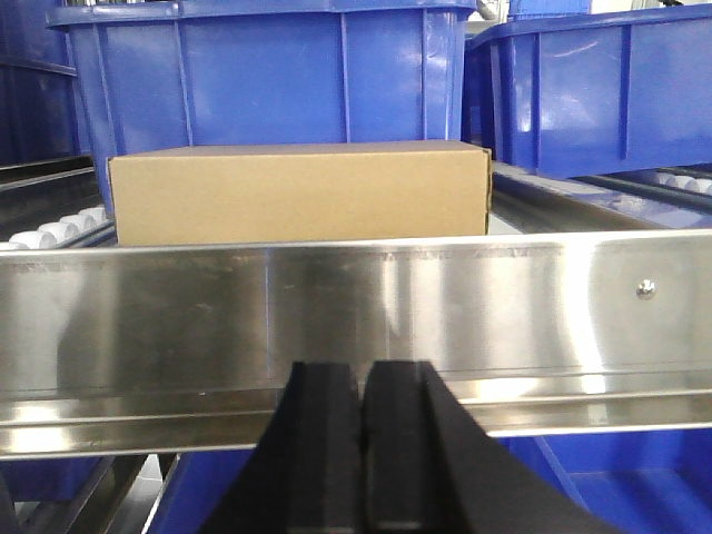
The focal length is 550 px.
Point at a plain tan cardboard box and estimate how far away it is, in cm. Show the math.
Position in the image: (302, 193)
Endpoints: (112, 198), (490, 186)
Size in pixels = sqrt((490 - 112)**2 + (198 - 186)**2) = 378 px
Actual size ~ 23.0 cm
Distance = focal length * actual size / size in pixels = 550 * 23.0 / 378 = 33.5 cm
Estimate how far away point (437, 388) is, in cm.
10.0
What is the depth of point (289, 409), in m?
0.095
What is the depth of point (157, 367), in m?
0.250
